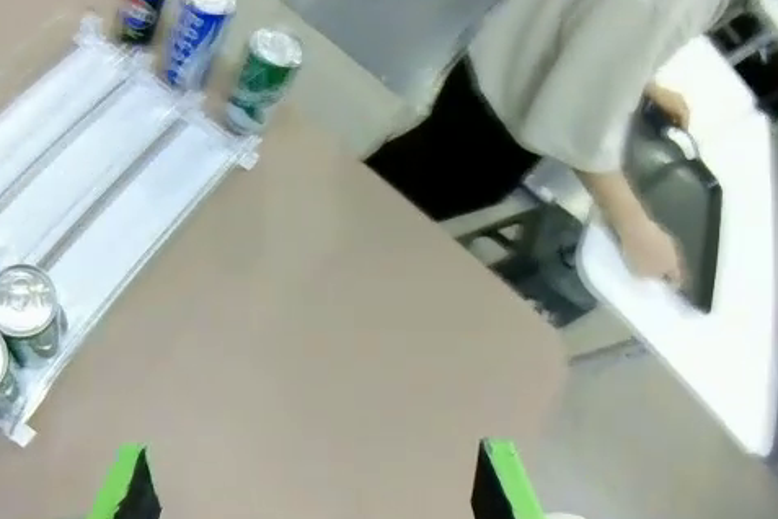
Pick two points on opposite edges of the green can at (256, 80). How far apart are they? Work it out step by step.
True size ≈ 4.5 cm
Edge pixels: (241, 75), (284, 90)
Size in the image = √((284 - 241)² + (90 - 75)²) = 46 px
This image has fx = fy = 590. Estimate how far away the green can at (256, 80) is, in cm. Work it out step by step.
Depth = focal length · true size / size in the image = 590 · 4.5 / 46 = 57.7 cm
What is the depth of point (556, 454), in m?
1.729
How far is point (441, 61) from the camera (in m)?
2.134
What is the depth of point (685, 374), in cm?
83.2
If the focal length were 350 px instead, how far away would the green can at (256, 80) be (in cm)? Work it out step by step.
Depth = focal length · true size / size in the image = 350 · 4.5 / 46 = 34.2 cm
